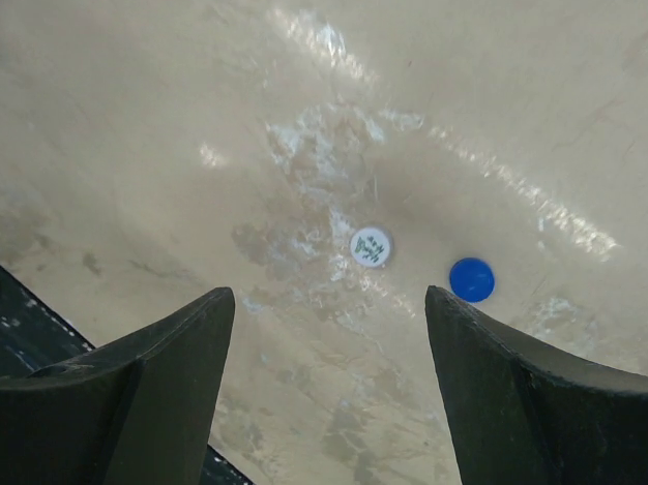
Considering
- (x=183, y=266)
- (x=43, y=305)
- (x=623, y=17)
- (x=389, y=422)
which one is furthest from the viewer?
(x=43, y=305)

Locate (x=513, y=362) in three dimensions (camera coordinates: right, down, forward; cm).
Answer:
(3.8, 2.4, 8.0)

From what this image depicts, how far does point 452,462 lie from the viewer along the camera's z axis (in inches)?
12.21

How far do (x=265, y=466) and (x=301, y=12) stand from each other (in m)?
0.371

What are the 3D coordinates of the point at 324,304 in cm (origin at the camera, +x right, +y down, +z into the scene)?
(0.0, 4.9, 31.9)

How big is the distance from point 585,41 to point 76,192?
411 mm

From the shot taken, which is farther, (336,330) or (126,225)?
(126,225)

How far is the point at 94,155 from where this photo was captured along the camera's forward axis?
1.167 feet

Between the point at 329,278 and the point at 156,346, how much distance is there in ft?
0.750

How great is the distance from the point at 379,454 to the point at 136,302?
0.248 metres

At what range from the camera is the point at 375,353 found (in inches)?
12.36

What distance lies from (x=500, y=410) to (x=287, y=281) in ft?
0.823

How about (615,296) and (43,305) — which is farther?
(43,305)

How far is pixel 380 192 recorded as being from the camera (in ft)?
0.966

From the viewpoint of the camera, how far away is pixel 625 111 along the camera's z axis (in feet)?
0.809

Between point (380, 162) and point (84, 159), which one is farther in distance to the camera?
point (84, 159)

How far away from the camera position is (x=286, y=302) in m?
0.328

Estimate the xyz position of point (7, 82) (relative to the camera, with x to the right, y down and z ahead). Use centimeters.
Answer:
(-28.4, -14.4, 36.9)

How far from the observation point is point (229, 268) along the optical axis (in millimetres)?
337

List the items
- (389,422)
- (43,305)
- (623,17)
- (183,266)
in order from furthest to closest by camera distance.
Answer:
1. (43,305)
2. (183,266)
3. (389,422)
4. (623,17)

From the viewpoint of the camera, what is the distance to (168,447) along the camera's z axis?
93 millimetres

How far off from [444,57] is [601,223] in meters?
0.150

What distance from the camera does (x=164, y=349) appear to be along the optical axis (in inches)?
3.57
